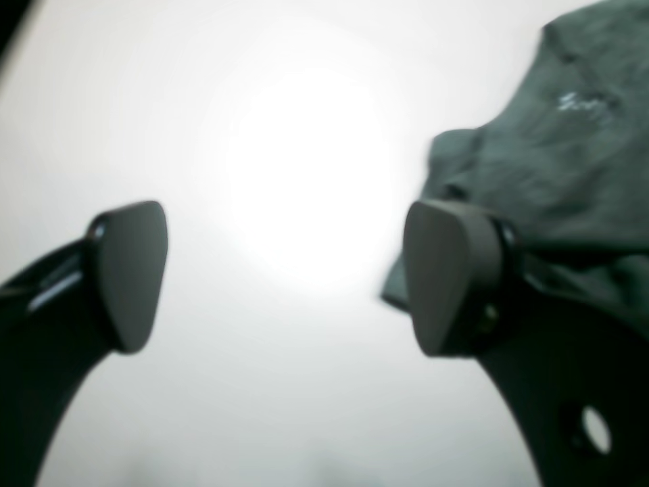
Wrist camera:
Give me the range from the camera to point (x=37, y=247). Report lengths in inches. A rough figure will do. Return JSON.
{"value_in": 11}
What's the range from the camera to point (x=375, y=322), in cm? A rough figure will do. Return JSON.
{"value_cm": 25}
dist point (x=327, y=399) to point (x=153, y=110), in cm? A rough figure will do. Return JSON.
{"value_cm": 30}
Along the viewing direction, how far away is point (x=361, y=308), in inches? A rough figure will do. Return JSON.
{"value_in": 10}
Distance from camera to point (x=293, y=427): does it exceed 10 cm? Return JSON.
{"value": true}
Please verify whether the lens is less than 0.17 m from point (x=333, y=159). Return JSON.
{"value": false}
